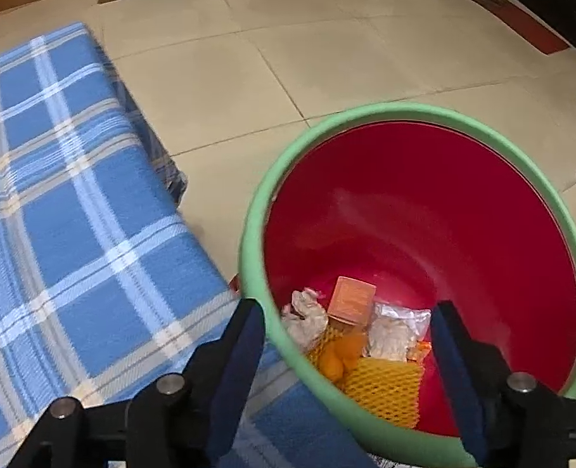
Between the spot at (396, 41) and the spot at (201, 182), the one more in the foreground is the spot at (201, 182).
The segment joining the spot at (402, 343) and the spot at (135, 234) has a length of 29 cm.
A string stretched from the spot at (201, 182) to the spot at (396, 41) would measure 96 cm.
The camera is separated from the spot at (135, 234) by 18 cm.
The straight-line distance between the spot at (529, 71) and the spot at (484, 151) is 156 cm.
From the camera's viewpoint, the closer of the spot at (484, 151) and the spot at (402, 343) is the spot at (484, 151).
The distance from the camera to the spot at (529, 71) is 137 cm.
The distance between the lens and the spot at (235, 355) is 10 cm.
